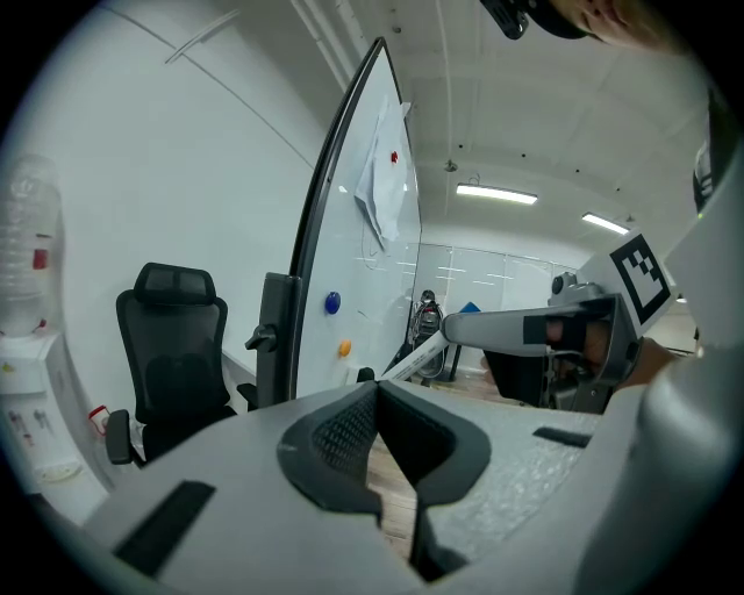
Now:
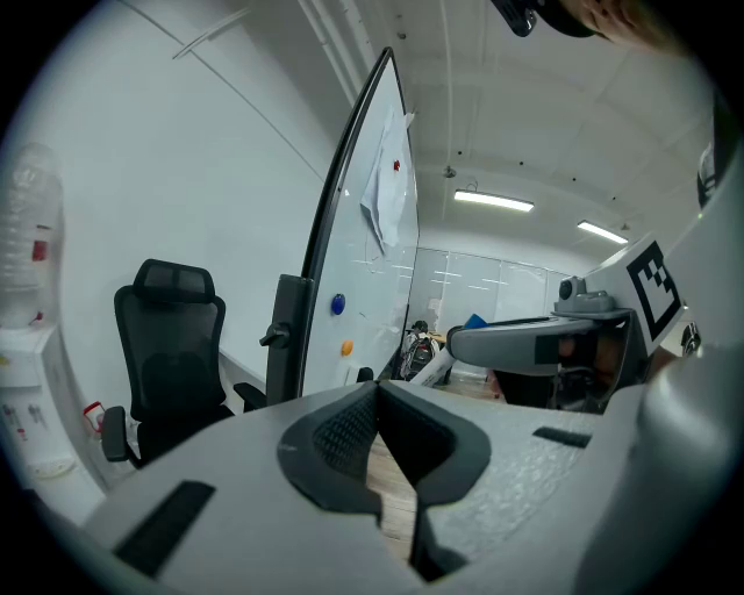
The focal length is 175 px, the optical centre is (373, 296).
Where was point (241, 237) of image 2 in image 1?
[241, 238]
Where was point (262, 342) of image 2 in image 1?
[247, 345]
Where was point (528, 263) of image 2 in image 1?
[533, 256]
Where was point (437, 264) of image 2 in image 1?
[441, 259]
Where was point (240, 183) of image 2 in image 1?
[238, 183]
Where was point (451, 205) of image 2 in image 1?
[454, 199]
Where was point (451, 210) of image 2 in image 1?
[454, 205]
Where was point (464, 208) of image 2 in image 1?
[467, 202]
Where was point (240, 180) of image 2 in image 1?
[238, 181]
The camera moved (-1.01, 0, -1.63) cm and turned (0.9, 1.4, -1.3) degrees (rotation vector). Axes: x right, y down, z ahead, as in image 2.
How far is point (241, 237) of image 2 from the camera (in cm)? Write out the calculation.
Same point in image 1: (241, 238)
Lens distortion: too large to triangulate
Estimated depth ≈ 88.9 cm
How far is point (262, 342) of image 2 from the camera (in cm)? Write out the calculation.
Same point in image 1: (247, 345)
Lens distortion: too large to triangulate
Estimated depth ≈ 13.7 cm
